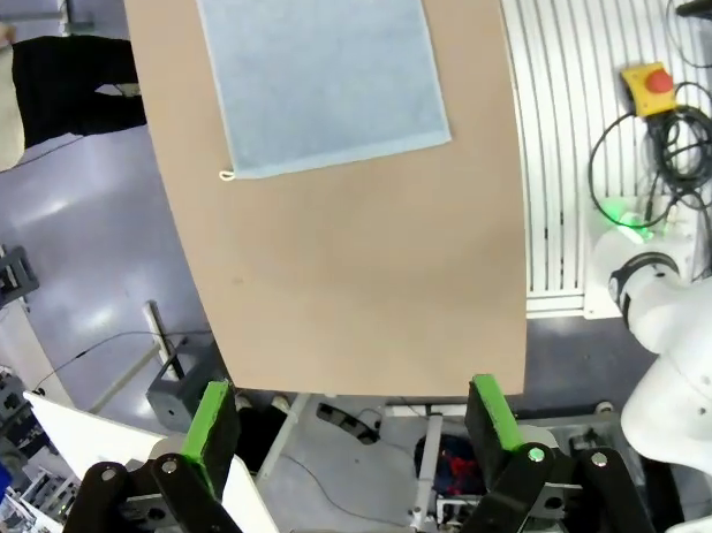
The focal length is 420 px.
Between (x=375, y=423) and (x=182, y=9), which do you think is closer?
(x=182, y=9)

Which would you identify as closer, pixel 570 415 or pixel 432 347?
pixel 432 347

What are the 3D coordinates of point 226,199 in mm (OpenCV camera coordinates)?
(-218, -113, 677)

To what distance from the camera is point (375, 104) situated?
0.555m

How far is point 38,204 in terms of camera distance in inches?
80.61

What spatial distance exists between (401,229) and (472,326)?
0.200 m

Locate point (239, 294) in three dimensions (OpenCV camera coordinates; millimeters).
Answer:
(-216, 51, 753)

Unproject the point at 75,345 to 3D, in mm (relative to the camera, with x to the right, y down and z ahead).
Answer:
(-2031, 568, 2518)

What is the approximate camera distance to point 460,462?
186.5cm

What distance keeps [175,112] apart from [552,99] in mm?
632

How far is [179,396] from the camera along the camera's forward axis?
1.700 m

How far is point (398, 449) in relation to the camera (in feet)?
6.880

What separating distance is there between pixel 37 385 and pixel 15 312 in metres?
0.807

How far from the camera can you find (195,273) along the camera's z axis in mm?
761

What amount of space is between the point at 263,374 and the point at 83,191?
1.783m

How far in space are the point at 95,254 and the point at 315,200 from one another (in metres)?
2.008

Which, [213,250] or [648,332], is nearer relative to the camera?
[648,332]

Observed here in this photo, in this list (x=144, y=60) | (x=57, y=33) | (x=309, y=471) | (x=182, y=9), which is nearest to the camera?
(x=182, y=9)

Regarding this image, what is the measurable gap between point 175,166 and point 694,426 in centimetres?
86.4

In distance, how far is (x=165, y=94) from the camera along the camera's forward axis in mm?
623

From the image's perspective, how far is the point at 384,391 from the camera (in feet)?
2.517

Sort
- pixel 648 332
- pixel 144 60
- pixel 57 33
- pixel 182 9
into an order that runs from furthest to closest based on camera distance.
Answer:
pixel 57 33 → pixel 144 60 → pixel 182 9 → pixel 648 332

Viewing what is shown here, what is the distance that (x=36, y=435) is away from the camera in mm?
2897
